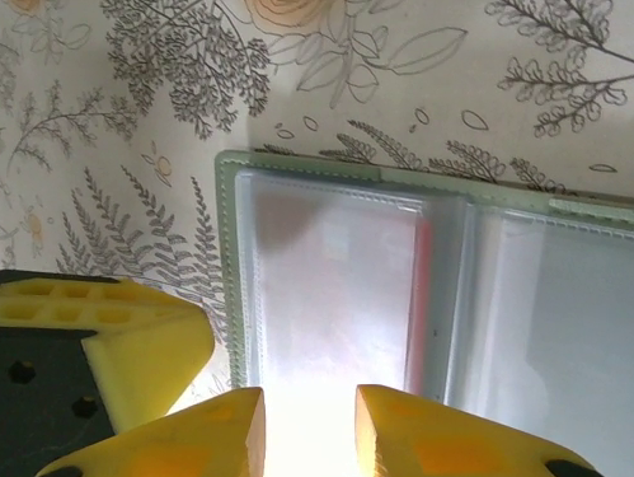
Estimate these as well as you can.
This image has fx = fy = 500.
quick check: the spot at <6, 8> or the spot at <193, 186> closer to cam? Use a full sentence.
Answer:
In the comparison between the spot at <6, 8> and the spot at <193, 186>, the closer to the camera is the spot at <193, 186>.
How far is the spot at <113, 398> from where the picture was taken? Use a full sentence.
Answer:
The camera sees the spot at <113, 398> at a depth of 12.6 cm.
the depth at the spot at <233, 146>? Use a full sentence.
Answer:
The distance between the lens and the spot at <233, 146> is 16.5 cm.
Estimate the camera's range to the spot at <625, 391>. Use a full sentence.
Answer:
The depth of the spot at <625, 391> is 10.9 cm.
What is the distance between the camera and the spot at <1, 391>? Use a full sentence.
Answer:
Seen from the camera, the spot at <1, 391> lies at a depth of 11.8 cm.
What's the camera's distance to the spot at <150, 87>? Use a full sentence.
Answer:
The depth of the spot at <150, 87> is 18.0 cm.
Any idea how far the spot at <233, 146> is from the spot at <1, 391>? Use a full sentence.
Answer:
Measured point to point, the spot at <233, 146> and the spot at <1, 391> are 9.5 cm apart.
